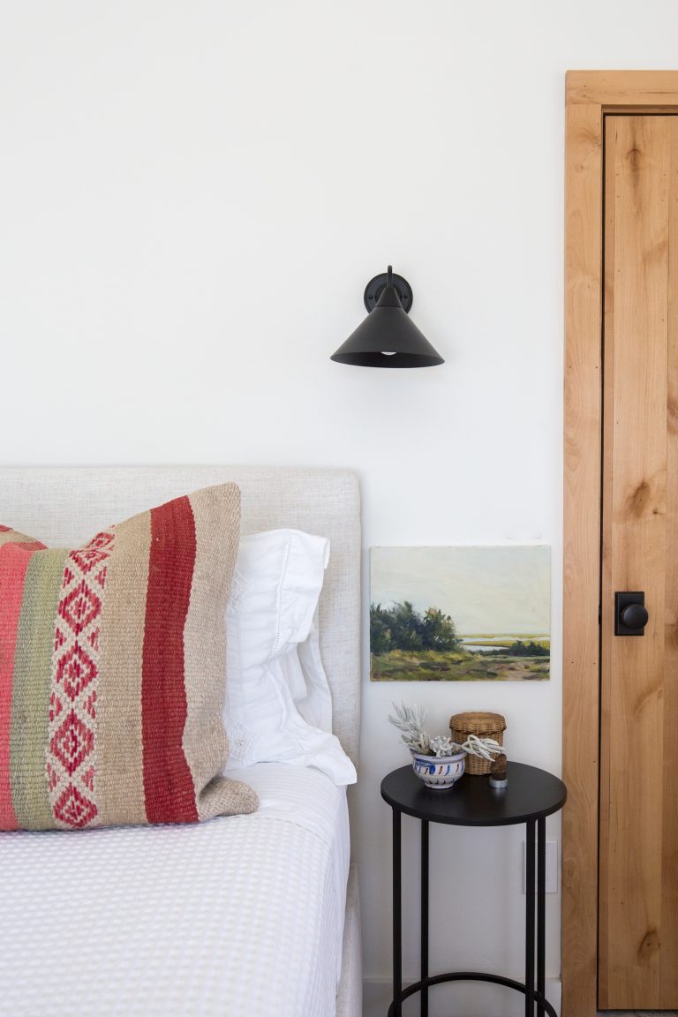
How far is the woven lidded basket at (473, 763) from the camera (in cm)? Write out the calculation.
Edge pixels: (477, 711), (477, 775)
Actual size ≈ 13.5 cm
Apparent size = 775 - 711 = 64 px
Focal length ≈ 770 px
Distance from the camera = focal length · actual size / apparent size = 770 · 13.5 / 64 = 162.4 cm
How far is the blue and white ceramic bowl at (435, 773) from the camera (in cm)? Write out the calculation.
Edge pixels: (412, 768), (465, 768)
Actual size ≈ 10.4 cm
Apparent size = 465 - 412 = 53 px
Distance from the camera = focal length · actual size / apparent size = 770 · 10.4 / 53 = 151.1 cm
